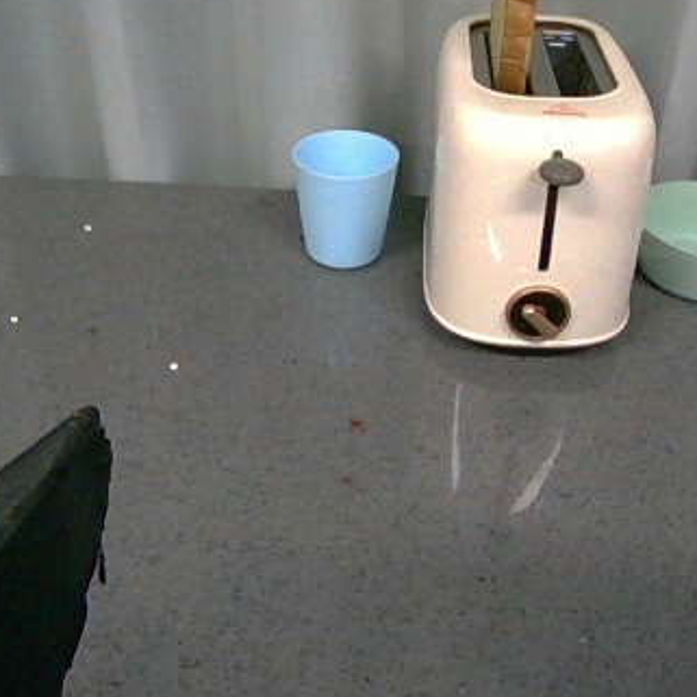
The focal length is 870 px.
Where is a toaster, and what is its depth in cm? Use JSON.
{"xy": [543, 170], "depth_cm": 47.3}
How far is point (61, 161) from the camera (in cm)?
80.1
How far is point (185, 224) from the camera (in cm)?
71.6
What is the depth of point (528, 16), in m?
0.52
